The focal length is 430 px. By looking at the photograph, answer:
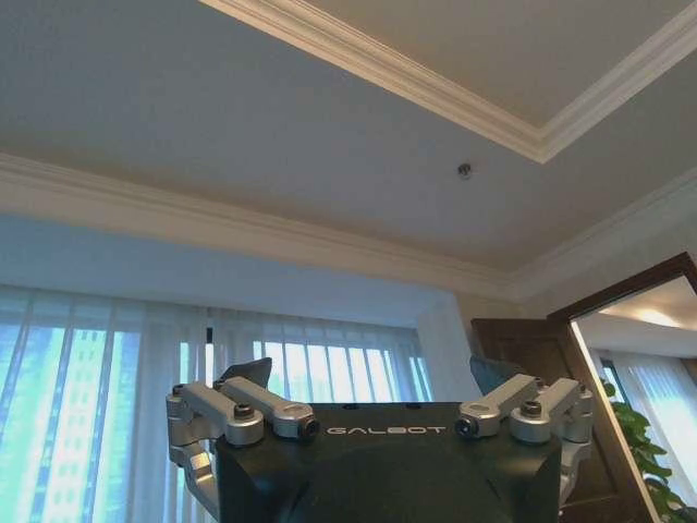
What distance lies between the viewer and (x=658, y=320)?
8.404 ft

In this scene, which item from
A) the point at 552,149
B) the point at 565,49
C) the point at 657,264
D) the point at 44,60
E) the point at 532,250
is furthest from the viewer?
the point at 532,250

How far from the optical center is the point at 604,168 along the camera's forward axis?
2.202m

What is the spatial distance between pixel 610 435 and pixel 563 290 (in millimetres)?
936

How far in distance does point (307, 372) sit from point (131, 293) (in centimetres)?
127.7

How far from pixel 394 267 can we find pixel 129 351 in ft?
5.235

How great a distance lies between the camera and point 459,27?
1576 mm

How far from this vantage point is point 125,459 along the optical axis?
7.072 ft

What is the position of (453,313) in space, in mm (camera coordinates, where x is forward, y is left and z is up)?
(2794, -670, -311)

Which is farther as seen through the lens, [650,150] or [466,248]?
[466,248]

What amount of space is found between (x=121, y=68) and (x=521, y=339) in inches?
96.25

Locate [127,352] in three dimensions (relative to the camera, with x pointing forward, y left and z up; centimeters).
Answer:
(240.4, 125.6, -49.1)

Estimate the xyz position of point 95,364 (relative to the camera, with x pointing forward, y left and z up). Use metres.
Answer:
(2.281, 1.369, -0.531)

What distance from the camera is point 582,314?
278.4 centimetres

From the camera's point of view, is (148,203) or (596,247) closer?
(148,203)

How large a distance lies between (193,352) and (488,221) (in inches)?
76.50

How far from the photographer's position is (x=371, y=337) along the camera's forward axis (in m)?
3.478

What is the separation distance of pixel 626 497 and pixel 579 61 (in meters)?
2.227

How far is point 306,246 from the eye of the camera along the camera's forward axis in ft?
7.436

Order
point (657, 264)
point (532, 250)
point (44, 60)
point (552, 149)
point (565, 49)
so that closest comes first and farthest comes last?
point (44, 60) → point (565, 49) → point (552, 149) → point (657, 264) → point (532, 250)

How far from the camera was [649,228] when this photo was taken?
2.515 m

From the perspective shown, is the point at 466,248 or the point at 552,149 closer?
the point at 552,149

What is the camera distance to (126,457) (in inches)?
85.18
